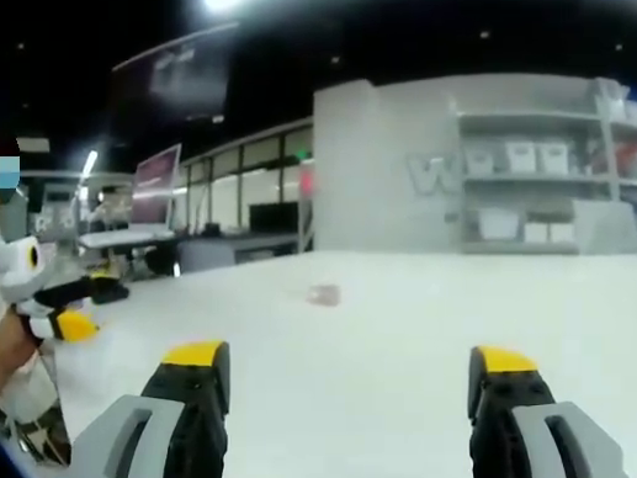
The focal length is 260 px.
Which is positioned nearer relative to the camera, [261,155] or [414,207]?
[414,207]

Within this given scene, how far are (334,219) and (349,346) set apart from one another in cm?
275.3

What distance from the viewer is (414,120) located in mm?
2581

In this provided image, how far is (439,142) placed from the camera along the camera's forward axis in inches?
97.97

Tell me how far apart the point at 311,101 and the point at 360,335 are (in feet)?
12.216

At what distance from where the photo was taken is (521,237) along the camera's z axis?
1895mm

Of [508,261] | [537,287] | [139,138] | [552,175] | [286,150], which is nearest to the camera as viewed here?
[537,287]

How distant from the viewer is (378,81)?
2.680m

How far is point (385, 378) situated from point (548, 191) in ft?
9.417

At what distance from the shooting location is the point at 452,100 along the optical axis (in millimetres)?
1819

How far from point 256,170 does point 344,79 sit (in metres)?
2.139

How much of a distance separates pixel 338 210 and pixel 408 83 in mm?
1772

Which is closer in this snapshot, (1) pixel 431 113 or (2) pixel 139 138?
(2) pixel 139 138

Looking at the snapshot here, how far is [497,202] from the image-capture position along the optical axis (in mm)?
2184

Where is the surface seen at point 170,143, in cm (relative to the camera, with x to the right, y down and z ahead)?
(-46.0, -28.3, 66.7)

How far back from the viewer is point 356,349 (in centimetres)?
30.6

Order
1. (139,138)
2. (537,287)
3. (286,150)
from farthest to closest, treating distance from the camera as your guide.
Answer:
(286,150) → (139,138) → (537,287)

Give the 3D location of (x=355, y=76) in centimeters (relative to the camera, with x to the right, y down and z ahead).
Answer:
(41.6, -198.4, 272.5)

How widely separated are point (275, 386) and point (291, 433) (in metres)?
0.072

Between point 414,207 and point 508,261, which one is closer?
point 508,261

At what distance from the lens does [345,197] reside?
2.962m

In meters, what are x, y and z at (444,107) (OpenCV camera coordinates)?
(1.385, -1.473, 2.403)

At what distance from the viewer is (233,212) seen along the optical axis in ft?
14.927
